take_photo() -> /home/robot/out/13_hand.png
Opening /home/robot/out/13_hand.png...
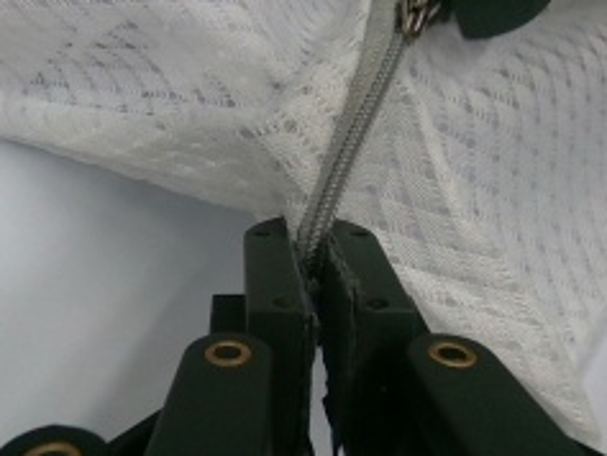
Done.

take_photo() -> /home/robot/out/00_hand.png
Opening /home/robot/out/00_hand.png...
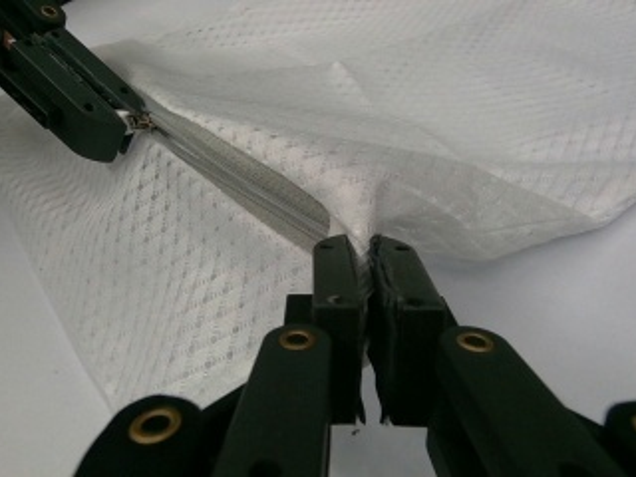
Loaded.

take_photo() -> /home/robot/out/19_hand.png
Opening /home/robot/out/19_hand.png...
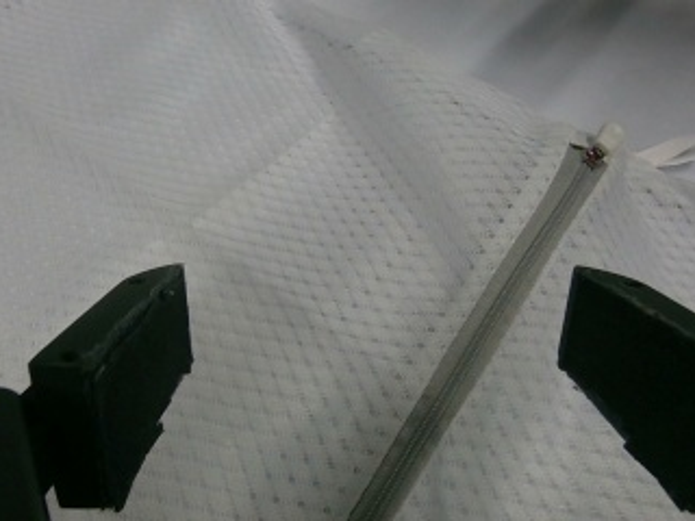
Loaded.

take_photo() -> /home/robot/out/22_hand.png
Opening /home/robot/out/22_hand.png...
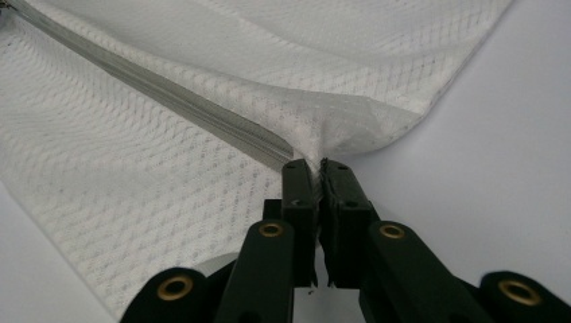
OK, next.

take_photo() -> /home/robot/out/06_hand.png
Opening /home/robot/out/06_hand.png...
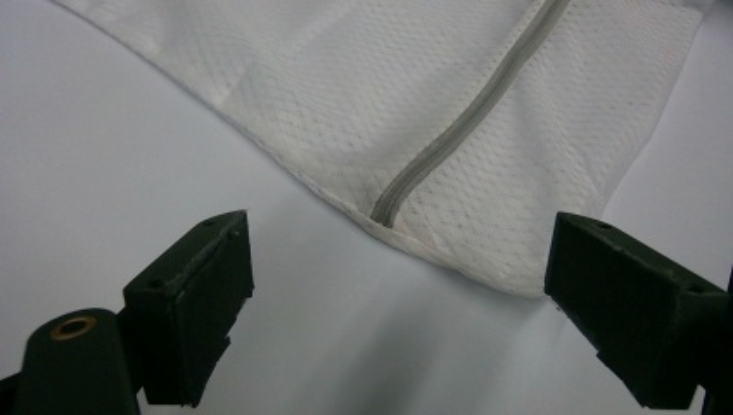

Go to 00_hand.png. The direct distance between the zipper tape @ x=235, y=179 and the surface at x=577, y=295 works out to 0.126 m.
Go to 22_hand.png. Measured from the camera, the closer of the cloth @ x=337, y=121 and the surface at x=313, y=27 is the cloth @ x=337, y=121.
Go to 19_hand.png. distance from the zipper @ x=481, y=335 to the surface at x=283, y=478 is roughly 0.083 m
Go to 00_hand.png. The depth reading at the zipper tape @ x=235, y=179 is 0.150 m.
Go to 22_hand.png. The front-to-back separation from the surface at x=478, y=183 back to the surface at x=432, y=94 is 0.028 m.
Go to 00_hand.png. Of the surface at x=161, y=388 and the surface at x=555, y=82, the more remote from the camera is the surface at x=555, y=82.
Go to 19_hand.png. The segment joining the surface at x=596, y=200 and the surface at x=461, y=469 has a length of 0.127 m.
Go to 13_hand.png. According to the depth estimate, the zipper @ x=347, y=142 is 0.104 m from the camera.
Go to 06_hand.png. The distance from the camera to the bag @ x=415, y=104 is 0.207 m.
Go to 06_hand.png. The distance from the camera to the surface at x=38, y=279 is 0.158 m.
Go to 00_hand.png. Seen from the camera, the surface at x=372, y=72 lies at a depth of 0.247 m.
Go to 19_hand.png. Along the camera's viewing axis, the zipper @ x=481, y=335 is 0.171 m out.
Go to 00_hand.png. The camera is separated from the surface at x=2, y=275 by 0.188 m.
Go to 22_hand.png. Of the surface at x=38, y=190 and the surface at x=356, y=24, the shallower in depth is the surface at x=38, y=190.
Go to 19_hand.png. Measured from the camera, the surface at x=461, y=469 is 0.149 m away.
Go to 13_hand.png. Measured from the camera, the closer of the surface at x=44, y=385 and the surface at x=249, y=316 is the surface at x=249, y=316.
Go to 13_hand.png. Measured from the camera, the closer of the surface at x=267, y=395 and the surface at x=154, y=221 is the surface at x=267, y=395.
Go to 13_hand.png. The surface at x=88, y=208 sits 0.149 m from the camera.
